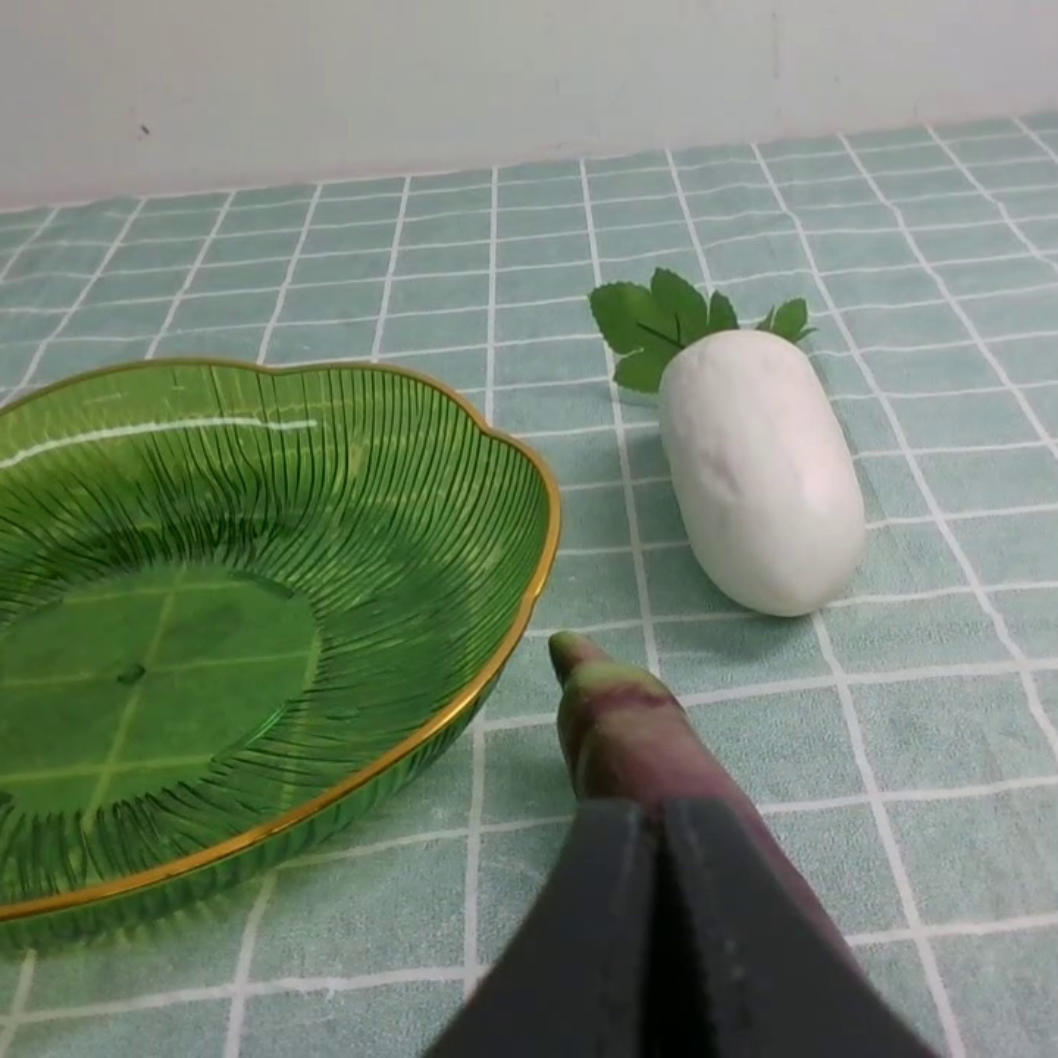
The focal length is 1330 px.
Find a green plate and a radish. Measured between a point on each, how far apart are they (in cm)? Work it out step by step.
Green plate: pixel (77, 648), depth: about 39.0 cm
Radish: pixel (763, 472), depth: about 36.2 cm
Offset in the image plane: about 20.3 cm
Depth offset = 39.0 - 36.2 = 2.8 cm
Distance = sqrt(offset in the image plane^2 + depth offset^2) = sqrt(20.3^2 + 2.8^2) = 20.5 cm
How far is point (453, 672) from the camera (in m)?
0.354
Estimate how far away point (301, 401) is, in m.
0.447
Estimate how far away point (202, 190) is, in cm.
75.3
